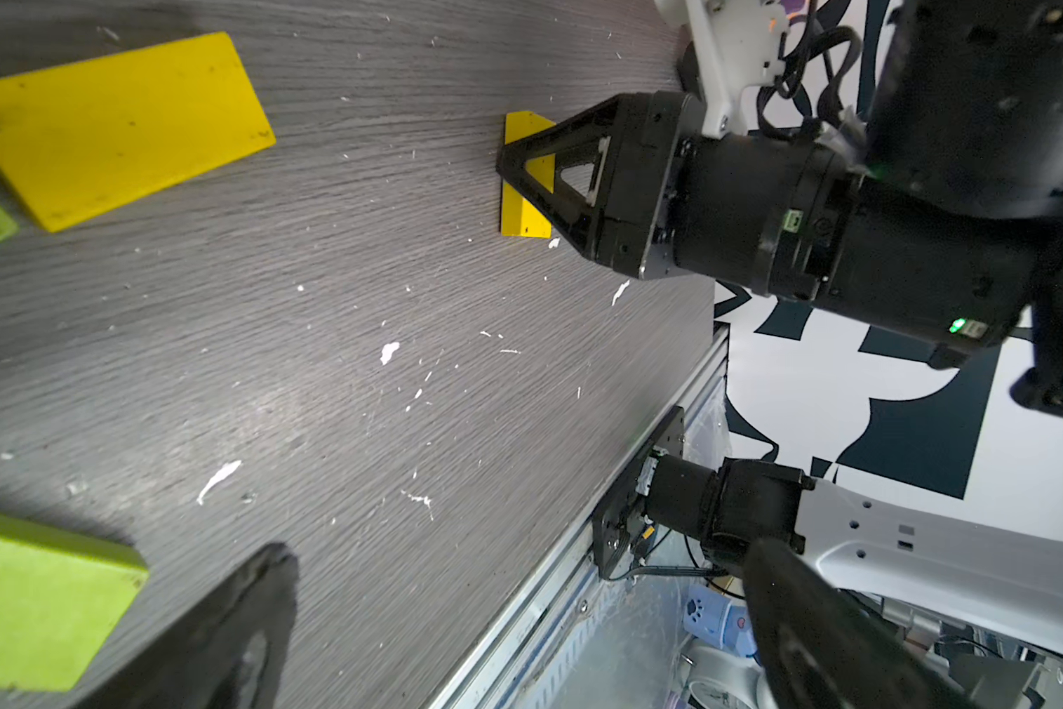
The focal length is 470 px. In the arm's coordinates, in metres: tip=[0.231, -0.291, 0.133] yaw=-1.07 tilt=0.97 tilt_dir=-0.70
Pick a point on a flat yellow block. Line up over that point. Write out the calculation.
Flat yellow block: pixel (112, 126)
Where the gripper would land: (243, 428)
Offset right in the picture: about -0.029 m
Offset up in the picture: about 0.088 m
Picture right, in the arm's axes = (cos(yaw), sin(yaw)) = (cos(-1.07), sin(-1.07)) = (0.480, -0.877)
Picture up, in the arm's axes = (-sin(yaw), cos(yaw)) = (0.877, 0.480)
Move = offset right * picture right + offset up * picture up = -0.029 * (0.480, -0.877) + 0.088 * (0.877, 0.480) = (0.063, 0.068) m
New position = tip + move = (0.231, -0.291) + (0.063, 0.068) = (0.294, -0.223) m
Distance to move = sqrt(0.063^2 + 0.068^2) = 0.093 m
Lined up before the move (within 0.02 m)? 0.093 >= 0.02, so no
